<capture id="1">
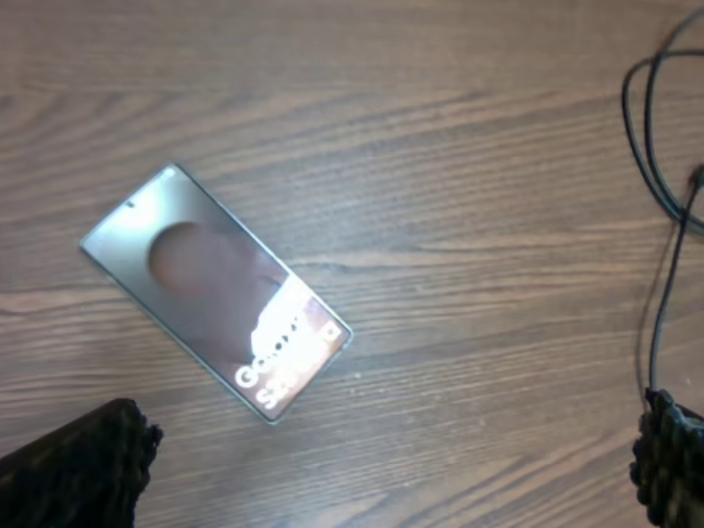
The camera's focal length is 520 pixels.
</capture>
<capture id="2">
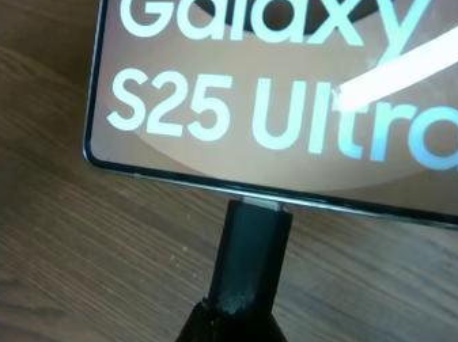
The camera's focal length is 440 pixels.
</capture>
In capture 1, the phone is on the left.
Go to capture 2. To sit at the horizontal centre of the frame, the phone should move left.
